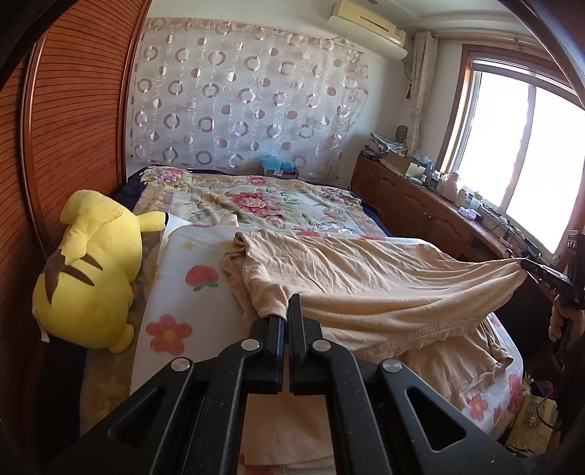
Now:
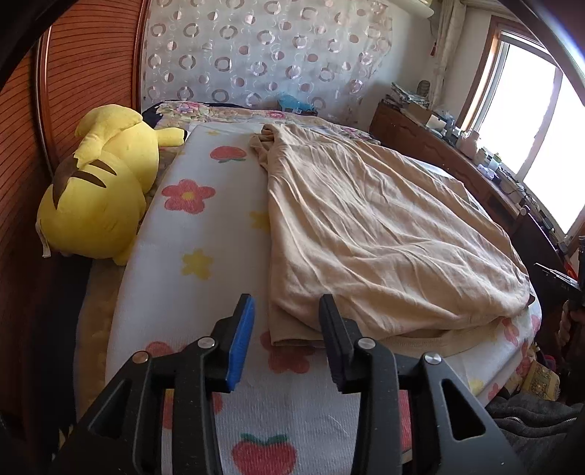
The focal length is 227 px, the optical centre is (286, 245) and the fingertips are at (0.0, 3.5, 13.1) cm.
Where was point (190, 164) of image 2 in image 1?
[168, 291]
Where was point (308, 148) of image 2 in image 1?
[278, 264]
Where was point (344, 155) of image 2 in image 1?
[313, 265]
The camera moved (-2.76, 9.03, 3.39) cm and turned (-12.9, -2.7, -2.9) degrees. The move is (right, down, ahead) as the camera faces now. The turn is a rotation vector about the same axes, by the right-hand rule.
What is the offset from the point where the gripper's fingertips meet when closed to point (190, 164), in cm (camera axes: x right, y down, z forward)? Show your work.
In image 1: (168, 291)
Lens distortion: too large to triangulate
Depth ≈ 24.0 cm
Right of the camera ≈ -11.5 cm
Down from the camera ≈ -9.6 cm
From the fingertips = (right, down, depth) - fingertips = (-11.5, -9.6, 24.0) - (0.0, 3.5, 13.1) = (-11.5, -13.1, 10.9) cm
Would the fingertips close on that exact spot? no
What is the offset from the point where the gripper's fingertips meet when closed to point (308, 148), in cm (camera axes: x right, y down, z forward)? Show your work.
In image 1: (278, 264)
Lens distortion: too large to triangulate
Depth ≈ 27.9 cm
Right of the camera ≈ 2.9 cm
Down from the camera ≈ -12.8 cm
From the fingertips = (right, down, depth) - fingertips = (2.9, -12.8, 27.9) - (0.0, 3.5, 13.1) = (2.9, -16.3, 14.8) cm
Would the fingertips close on that exact spot? no
